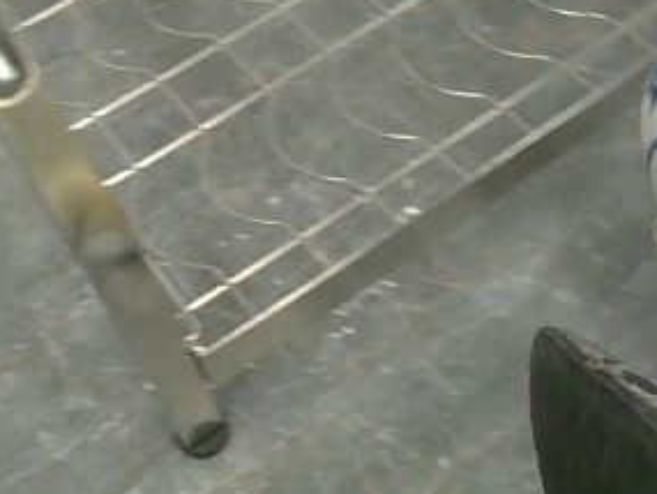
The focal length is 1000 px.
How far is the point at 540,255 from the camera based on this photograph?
1.561ft

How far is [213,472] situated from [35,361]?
0.105 m

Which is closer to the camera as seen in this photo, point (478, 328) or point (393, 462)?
point (393, 462)

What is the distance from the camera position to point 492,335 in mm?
455

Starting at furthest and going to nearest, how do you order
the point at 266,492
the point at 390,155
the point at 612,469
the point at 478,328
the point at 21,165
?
the point at 390,155 → the point at 478,328 → the point at 266,492 → the point at 21,165 → the point at 612,469

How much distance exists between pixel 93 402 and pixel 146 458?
0.127ft

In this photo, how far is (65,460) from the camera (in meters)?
0.438

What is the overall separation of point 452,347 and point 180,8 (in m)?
0.271

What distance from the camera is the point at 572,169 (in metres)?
0.501

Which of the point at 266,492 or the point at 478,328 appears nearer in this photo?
the point at 266,492

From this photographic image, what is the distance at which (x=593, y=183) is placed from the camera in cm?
49.5

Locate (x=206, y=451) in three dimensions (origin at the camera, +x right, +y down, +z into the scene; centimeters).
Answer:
(-5.4, 8.8, 43.1)

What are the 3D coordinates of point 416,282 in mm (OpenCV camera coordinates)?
(40, 17, 472)

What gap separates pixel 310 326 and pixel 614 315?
136 mm

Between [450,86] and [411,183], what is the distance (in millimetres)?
66

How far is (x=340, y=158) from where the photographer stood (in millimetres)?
517

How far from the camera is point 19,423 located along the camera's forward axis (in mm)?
450

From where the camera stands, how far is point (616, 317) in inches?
17.92

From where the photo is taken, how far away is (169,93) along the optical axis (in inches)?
21.67

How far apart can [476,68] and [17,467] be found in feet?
1.016

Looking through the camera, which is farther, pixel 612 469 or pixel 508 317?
pixel 508 317

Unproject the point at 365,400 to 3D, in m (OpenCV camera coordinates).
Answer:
(0.015, 0.067, 0.443)

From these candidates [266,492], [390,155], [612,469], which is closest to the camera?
[612,469]
